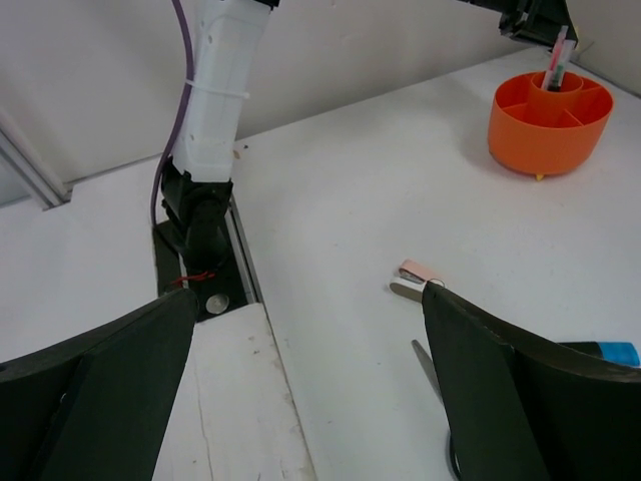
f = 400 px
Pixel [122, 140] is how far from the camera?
0.72 m
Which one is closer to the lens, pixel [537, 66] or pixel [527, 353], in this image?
Pixel [527, 353]
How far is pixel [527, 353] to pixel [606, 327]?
0.43 m
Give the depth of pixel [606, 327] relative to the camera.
0.42 m
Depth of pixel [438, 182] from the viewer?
0.60 m
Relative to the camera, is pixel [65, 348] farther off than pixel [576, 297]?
No
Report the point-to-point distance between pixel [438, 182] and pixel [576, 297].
0.24 m
